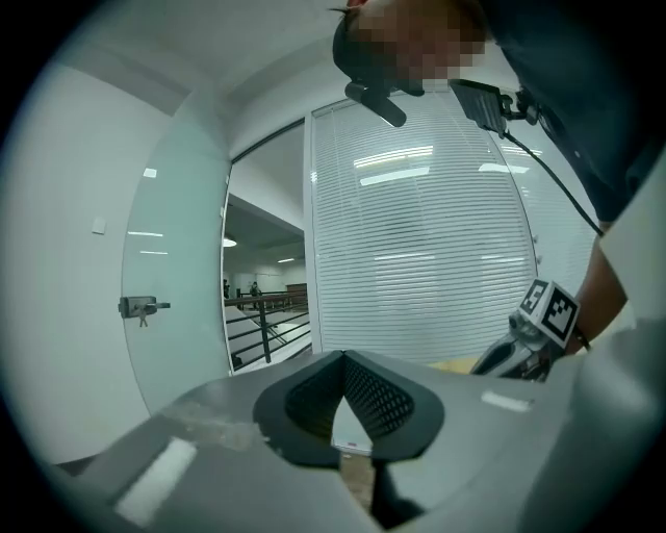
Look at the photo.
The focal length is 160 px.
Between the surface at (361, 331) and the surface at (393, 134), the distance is 109.1cm.
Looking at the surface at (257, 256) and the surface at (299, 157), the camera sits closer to the surface at (299, 157).
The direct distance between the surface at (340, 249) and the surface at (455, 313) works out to 60.6cm.
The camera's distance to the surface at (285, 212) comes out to 238.8cm.
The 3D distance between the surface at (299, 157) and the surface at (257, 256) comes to 384.5cm.
